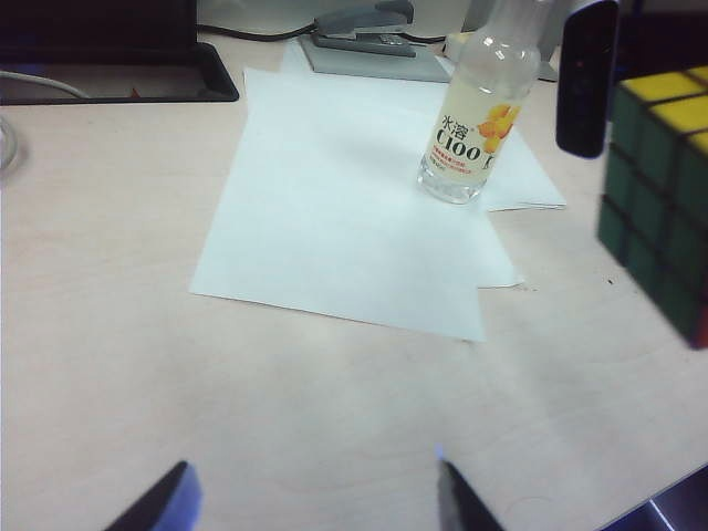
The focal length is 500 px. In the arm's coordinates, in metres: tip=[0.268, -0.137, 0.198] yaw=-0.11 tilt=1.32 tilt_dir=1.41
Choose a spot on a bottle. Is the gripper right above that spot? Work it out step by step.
Bottle: pixel (495, 74)
Going straight down, the gripper lands: below the image
Offset right in the image ≈ 0.117 m
Offset up in the image ≈ 0.339 m
Image right, in the arm's axes = (cos(yaw), sin(yaw)) = (cos(-0.11), sin(-0.11)) = (0.994, -0.110)
Image up, in the arm's axes = (-sin(yaw), cos(yaw)) = (0.110, 0.994)
Move = offset right × image right + offset up × image up = 0.117 × (0.994, -0.110) + 0.339 × (0.110, 0.994) = (0.154, 0.324) m
New position = tip + move = (0.268, -0.137) + (0.154, 0.324) = (0.422, 0.187) m
Length of the move = √(0.154² + 0.324²) = 0.359 m
Lined up (within 0.02 m)? 0.359 ≥ 0.02, so no
